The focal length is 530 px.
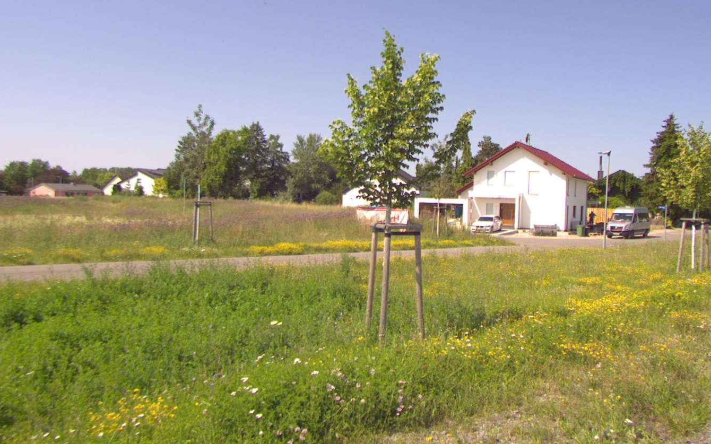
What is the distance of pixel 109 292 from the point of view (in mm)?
9550

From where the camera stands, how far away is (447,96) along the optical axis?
21.0 ft

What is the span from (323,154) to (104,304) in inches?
183

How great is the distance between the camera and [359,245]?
22126mm

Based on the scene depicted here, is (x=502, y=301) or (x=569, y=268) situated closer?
(x=502, y=301)

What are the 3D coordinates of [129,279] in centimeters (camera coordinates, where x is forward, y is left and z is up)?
(1013, 435, -106)

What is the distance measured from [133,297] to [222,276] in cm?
204

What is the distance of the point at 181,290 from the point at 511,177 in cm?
4596

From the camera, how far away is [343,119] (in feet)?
22.0

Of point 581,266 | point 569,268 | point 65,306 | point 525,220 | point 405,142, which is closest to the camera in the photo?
point 405,142

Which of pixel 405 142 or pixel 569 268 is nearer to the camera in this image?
pixel 405 142

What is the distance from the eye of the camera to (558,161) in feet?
160

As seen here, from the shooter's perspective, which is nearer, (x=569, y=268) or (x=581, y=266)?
(x=569, y=268)

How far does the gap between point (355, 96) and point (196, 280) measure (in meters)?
5.64

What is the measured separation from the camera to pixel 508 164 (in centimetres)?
5180

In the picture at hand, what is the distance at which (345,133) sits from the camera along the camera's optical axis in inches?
268

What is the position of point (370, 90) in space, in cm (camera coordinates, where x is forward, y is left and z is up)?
(653, -18, 158)

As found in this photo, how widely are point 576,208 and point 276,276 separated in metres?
48.5

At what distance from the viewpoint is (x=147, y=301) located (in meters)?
9.20

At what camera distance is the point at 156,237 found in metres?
21.9

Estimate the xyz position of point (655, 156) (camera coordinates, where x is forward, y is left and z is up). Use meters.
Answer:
(66.57, -37.89, 7.99)

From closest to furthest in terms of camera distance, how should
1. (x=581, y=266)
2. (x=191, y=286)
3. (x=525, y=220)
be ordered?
(x=191, y=286)
(x=581, y=266)
(x=525, y=220)

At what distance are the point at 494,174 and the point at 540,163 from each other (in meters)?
4.60
